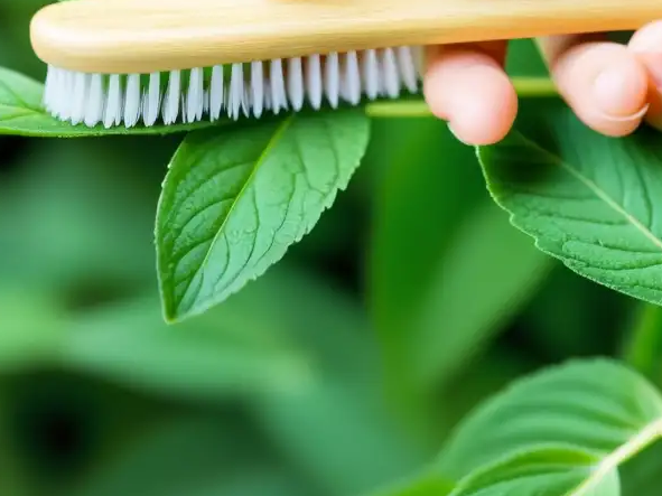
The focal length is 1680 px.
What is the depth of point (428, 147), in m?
0.501
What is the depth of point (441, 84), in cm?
37.2
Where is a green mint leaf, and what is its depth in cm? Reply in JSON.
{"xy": [593, 429], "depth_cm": 38.6}
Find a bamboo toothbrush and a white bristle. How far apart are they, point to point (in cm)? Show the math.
Bamboo toothbrush: at (351, 37), depth ≈ 35.7 cm
White bristle: at (232, 87), depth ≈ 36.4 cm
Offset across the image ≈ 2.8 cm
Depth offset = 36.4 − 35.7 = 0.7 cm
Distance = √(offset across the image² + depth offset²) = √(2.8² + 0.7²) = 2.9 cm
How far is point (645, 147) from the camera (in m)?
0.375
